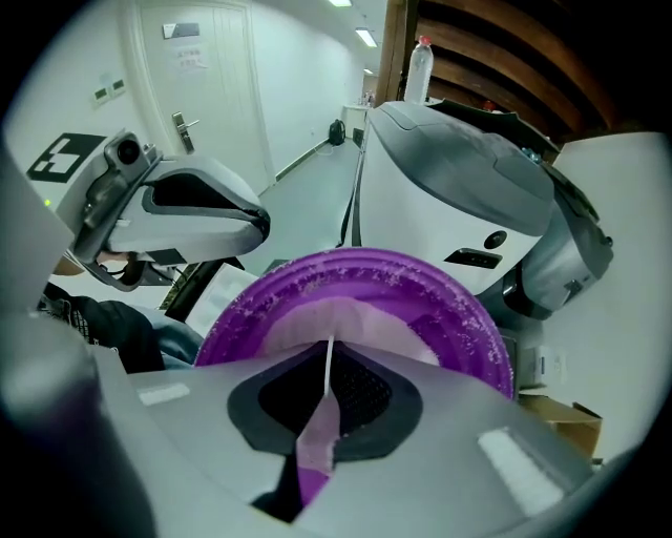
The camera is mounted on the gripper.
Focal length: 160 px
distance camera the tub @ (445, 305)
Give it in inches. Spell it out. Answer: three inches
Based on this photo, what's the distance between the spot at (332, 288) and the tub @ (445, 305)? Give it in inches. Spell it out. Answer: three inches
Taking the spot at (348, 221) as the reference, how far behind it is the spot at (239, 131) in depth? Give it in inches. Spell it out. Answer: twenty-five inches
